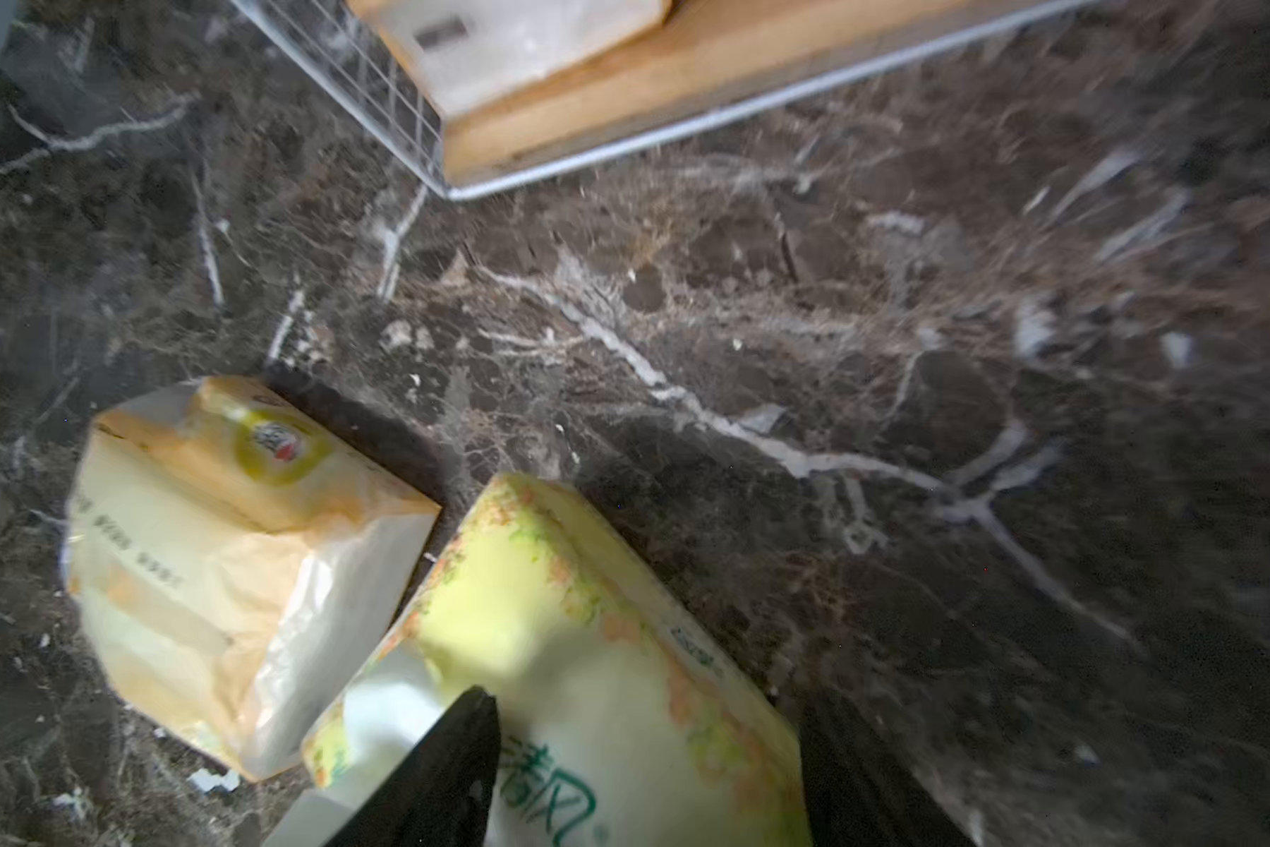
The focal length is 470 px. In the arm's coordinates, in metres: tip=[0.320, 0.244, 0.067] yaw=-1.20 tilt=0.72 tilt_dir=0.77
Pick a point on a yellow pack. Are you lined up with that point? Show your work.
Yellow pack: pixel (581, 608)
Spot straight below the gripper: (645, 706)
Offset right in the image ≈ -0.015 m
Offset up in the image ≈ 0.017 m
Image right, in the arm's axes = (cos(yaw), sin(yaw)) = (cos(-1.20), sin(-1.20)) = (0.362, -0.932)
Image up, in the arm's axes = (-sin(yaw), cos(yaw)) = (0.932, 0.362)
Move = offset right × image right + offset up × image up = -0.015 × (0.362, -0.932) + 0.017 × (0.932, 0.362) = (0.010, 0.020) m
New position = tip + move = (0.320, 0.244) + (0.010, 0.020) = (0.330, 0.264) m
Length of the move = √(0.010² + 0.020²) = 0.022 m
Lined up (within 0.02 m)? 0.022 ≥ 0.02, so no
